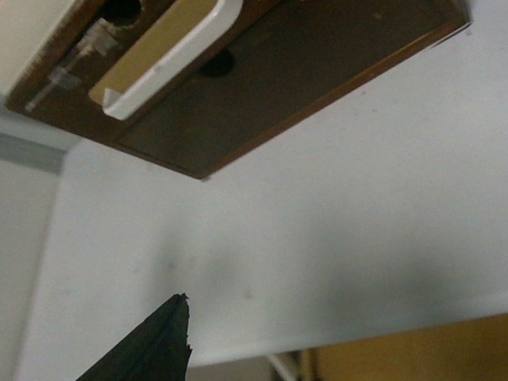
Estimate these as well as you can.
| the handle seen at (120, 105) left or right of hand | left |
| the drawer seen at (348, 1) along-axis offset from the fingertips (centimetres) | 26.4 |
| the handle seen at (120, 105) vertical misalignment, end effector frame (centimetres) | 4.3 down |
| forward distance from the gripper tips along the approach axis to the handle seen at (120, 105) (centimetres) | 26.4 |
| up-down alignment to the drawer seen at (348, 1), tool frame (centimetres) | 3.3 up |
